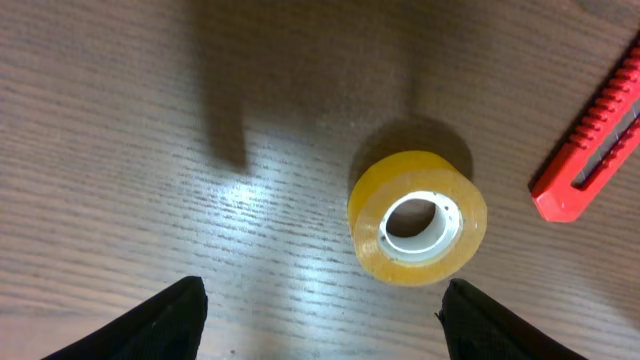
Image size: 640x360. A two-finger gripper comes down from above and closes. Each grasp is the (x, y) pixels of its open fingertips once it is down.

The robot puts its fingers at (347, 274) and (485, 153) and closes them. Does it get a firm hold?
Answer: Yes

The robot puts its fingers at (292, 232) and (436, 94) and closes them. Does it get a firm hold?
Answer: No

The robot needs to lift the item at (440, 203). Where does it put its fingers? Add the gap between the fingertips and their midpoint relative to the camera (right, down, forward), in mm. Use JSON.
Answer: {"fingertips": [[335, 259], [485, 163]], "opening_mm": 78, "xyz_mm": [38, 14, 144]}

